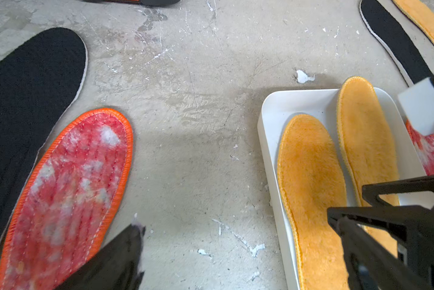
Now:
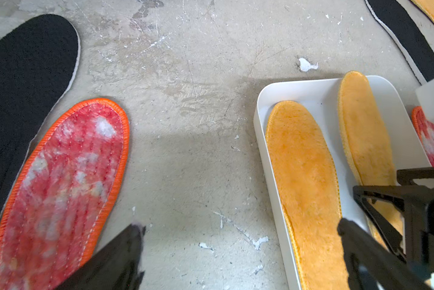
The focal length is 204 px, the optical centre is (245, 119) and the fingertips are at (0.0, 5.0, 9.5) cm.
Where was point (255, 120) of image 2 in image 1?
[259, 129]
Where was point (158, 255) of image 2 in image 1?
[158, 261]
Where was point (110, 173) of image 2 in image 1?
[114, 180]
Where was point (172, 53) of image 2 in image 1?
[174, 64]
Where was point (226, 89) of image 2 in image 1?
[226, 100]
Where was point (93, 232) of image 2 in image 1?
[97, 237]
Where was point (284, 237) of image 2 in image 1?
[286, 242]
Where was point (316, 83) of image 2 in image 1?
[317, 92]
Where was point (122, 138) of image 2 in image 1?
[126, 146]
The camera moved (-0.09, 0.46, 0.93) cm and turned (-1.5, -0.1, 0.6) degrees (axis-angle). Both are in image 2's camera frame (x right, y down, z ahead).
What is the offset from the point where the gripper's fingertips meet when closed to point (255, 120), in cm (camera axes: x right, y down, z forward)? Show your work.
Same point in image 1: (259, 129)
Lens distortion: small
With the camera's turn undone = (259, 129) rotated by (1.5, 0.1, -0.6) degrees = (259, 124)
Disparity in x = 259 − 255 = 4 px, too small to triangulate
Depth ≈ 21.9 cm
Right of the camera = (x − centre x) × depth / focal length = (255 − 245) × 21.9 / 204 = 1.1 cm
Down from the camera = (y − centre y) × depth / focal length = (120 − 119) × 21.9 / 204 = 0.1 cm
From the fingertips = (right, down, depth) − fingertips = (1.1, 0.1, 21.9) − (0.0, 5.0, 9.5) = (1.1, -4.9, 12.4) cm
Between the fingers? no
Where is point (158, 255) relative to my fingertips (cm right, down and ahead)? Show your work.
Same point in image 1: (158, 261)
Lens distortion: small
With the camera's turn undone = (158, 261) rotated by (1.5, 0.1, -0.6) degrees = (161, 254)
Disparity in x = 161 − 158 = 3 px, too small to triangulate
Depth ≈ 17.2 cm
Right of the camera ≈ -7.3 cm
Down from the camera ≈ 10.8 cm
From the fingertips = (right, down, depth) − fingertips = (-7.3, 10.8, 17.2) − (0.0, 5.0, 9.5) = (-7.3, 5.8, 7.7) cm
Between the fingers? no
